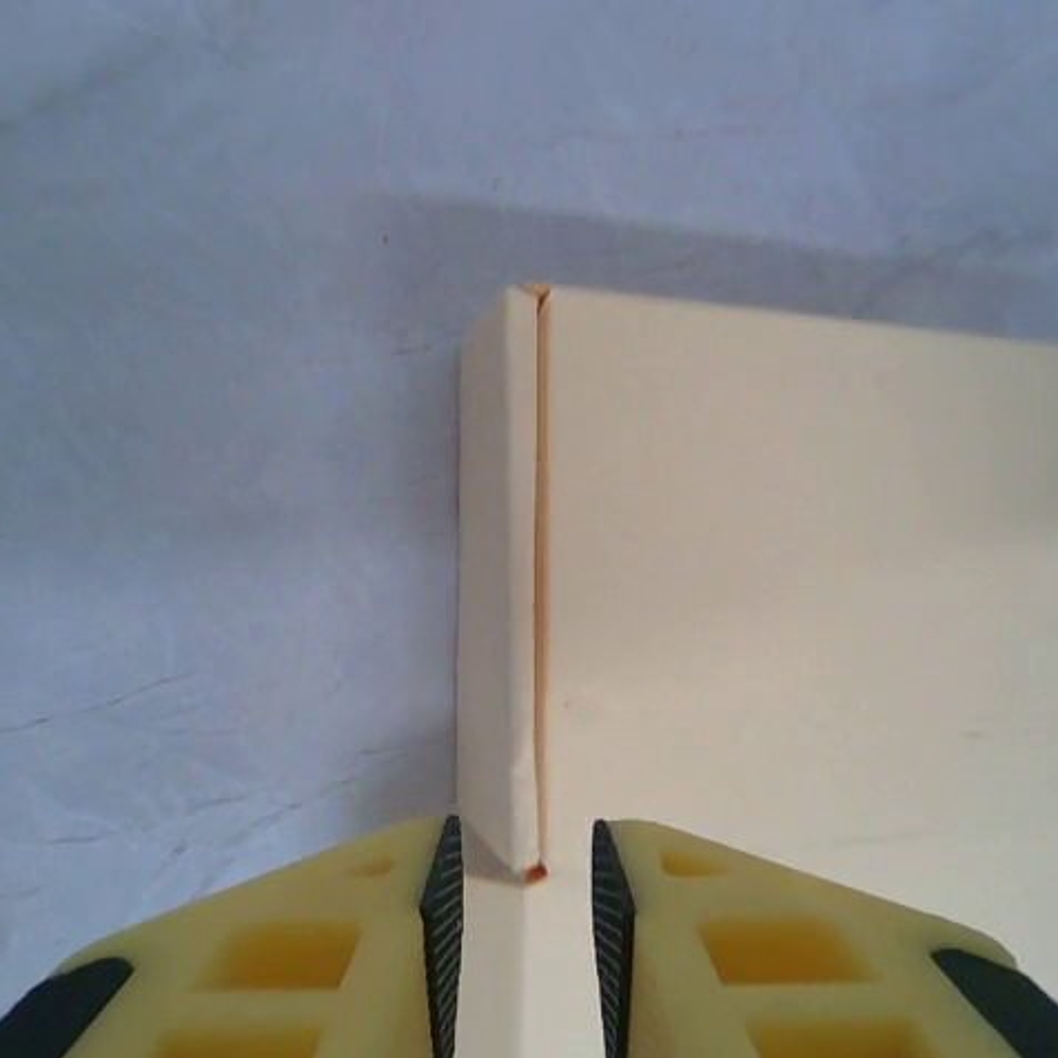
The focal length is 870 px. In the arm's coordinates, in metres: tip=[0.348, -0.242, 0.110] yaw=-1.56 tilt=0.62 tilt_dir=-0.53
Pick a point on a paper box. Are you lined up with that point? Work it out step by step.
Paper box: at (821, 624)
Spot straight below the gripper: (370, 733)
Gap right in the image ≈ 0.079 m
Gap up in the image ≈ 0.022 m
Image right, in the arm's axes = (cos(yaw), sin(yaw)) = (cos(-1.56), sin(-1.56)) = (0.011, -1.000)
Image up, in the arm's axes = (-sin(yaw), cos(yaw)) = (1.000, 0.011)
Move = gap right × image right + gap up × image up = 0.079 × (0.011, -1.000) + 0.022 × (1.000, 0.011) = (0.023, -0.079) m
Goal = tip + move = (0.348, -0.242) + (0.023, -0.079) = (0.371, -0.321) m
Length of the move = √(0.023² + (-0.079)²) = 0.082 m
Lined up (within 0.02 m)? 0.082 ≥ 0.02, so no
